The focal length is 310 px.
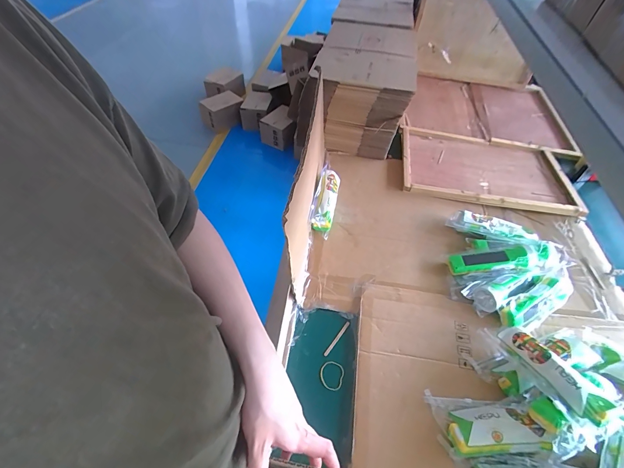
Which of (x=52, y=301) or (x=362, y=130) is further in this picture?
(x=362, y=130)

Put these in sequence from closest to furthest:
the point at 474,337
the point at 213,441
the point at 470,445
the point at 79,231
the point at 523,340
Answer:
the point at 79,231, the point at 213,441, the point at 470,445, the point at 523,340, the point at 474,337

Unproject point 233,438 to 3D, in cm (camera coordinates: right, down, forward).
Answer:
(-7.7, 20.0, 30.8)

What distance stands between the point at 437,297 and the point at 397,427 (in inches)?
10.38

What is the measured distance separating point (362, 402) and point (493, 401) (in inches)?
8.76

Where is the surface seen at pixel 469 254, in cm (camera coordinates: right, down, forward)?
(34.8, 4.6, 69.4)

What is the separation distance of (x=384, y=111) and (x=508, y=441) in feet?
2.45

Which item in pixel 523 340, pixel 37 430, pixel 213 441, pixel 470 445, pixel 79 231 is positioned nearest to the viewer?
pixel 37 430

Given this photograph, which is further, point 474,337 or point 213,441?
point 474,337

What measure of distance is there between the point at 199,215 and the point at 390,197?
0.59 meters

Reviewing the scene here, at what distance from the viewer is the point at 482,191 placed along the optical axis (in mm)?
861

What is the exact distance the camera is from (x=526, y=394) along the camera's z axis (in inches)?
20.76

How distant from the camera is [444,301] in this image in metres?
0.66

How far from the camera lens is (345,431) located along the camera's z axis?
51.8cm

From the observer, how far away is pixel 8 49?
7.23 inches

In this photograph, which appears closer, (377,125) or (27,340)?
(27,340)

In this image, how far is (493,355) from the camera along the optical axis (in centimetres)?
59.3

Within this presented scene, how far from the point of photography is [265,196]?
2217 mm

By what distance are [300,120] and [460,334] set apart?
0.68 metres

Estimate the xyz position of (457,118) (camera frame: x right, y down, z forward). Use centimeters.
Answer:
(54.7, -43.7, 118.6)

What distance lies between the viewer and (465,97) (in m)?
1.29

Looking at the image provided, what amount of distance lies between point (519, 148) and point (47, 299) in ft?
3.94

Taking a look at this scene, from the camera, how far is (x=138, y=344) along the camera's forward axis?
204mm
